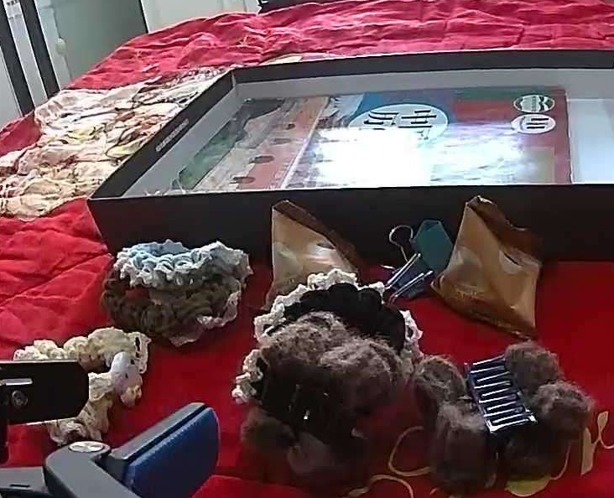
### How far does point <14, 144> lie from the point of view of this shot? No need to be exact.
60 centimetres

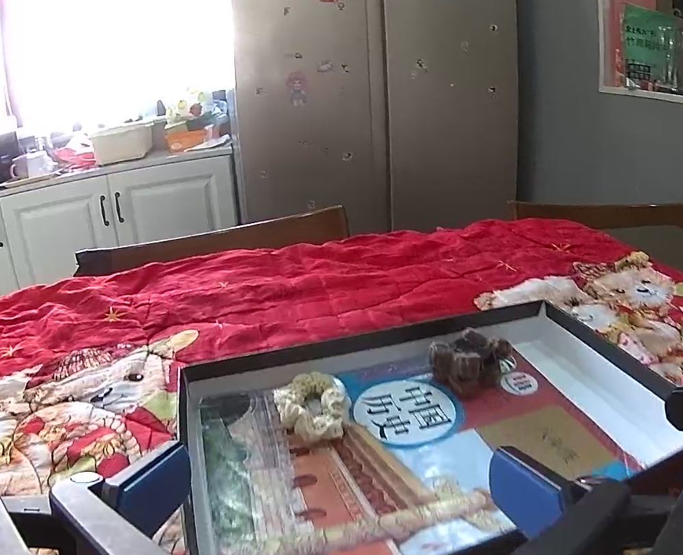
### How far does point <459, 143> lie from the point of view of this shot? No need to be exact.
157 centimetres

